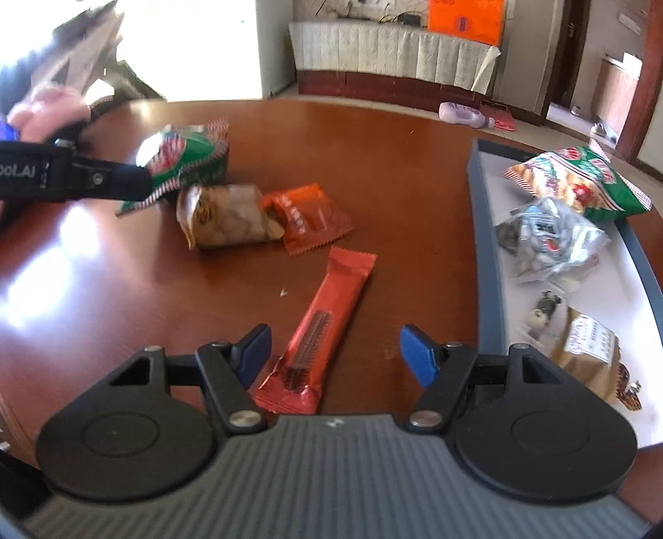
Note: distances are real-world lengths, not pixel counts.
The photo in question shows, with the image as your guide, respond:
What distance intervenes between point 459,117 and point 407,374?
5.430ft

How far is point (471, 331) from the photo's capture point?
7.19 inches

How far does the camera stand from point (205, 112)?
457 mm

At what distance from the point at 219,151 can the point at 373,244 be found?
0.500 ft

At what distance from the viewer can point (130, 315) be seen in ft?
0.616

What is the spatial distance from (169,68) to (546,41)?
8.380 ft

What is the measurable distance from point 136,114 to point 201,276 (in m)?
0.541

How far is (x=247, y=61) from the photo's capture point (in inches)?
59.28

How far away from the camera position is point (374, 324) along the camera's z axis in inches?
7.46

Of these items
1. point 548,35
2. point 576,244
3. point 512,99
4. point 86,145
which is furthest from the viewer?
point 512,99

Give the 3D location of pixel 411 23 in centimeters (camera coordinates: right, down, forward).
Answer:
(48.1, -152.1, 153.8)

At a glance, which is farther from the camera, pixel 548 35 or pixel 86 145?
pixel 548 35

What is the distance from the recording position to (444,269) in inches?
8.61

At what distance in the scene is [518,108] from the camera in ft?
5.508

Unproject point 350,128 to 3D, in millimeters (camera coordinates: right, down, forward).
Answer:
(17, -170, 384)

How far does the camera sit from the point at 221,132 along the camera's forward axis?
0.278 metres

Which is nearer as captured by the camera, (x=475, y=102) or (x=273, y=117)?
(x=273, y=117)

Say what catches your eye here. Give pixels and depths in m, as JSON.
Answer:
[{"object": "tray", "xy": [480, 248], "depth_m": 0.218}, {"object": "orange sachet", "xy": [308, 216], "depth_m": 0.235}, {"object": "red bar", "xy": [319, 327], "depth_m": 0.181}]
